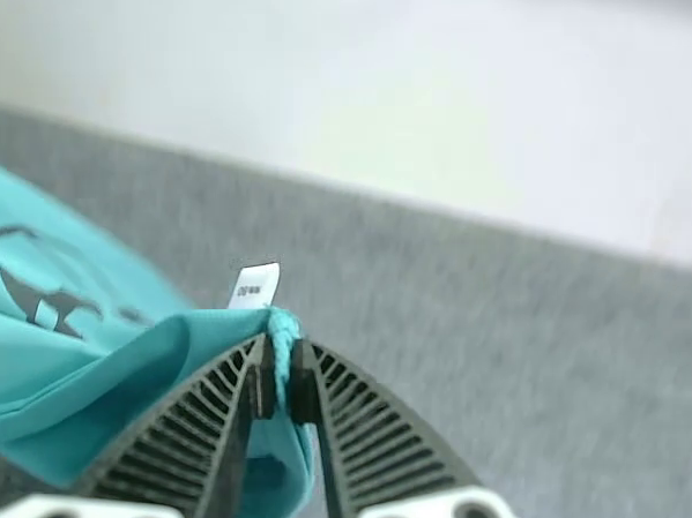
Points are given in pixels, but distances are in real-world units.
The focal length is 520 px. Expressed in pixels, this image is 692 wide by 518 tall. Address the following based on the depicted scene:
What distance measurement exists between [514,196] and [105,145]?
41.8 cm

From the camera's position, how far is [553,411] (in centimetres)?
37.0

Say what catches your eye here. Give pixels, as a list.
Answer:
- white label (255, 286)
- teal shirt (98, 369)

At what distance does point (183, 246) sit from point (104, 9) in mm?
228

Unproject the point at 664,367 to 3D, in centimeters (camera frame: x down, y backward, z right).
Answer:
(8.3, -41.2, 24.4)

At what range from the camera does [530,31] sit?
0.402 metres

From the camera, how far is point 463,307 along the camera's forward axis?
43.3 centimetres

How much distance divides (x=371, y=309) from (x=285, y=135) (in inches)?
7.71

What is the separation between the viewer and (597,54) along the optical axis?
0.403m

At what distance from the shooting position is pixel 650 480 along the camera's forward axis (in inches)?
13.41

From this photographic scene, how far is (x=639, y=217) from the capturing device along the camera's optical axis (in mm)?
477

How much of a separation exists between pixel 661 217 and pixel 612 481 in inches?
9.83

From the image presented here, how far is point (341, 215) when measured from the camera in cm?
50.4

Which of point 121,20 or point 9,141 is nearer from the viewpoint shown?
point 121,20

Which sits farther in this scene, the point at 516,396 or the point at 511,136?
the point at 511,136

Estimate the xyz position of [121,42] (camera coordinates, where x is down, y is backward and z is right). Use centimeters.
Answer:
(-20.2, -47.9, -20.8)

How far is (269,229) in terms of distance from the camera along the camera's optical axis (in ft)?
1.571
